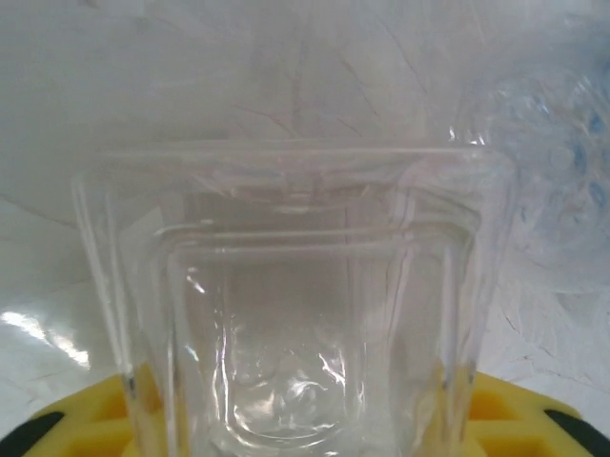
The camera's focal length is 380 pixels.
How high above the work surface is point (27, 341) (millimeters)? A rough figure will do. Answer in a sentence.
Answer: Relative to the work surface, the height of point (27, 341) is 0 millimetres.
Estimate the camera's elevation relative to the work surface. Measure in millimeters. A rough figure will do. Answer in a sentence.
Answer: The lens's height over the work surface is 101 millimetres.
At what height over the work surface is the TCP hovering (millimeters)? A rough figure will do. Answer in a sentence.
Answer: The tool tip's height over the work surface is 20 millimetres.
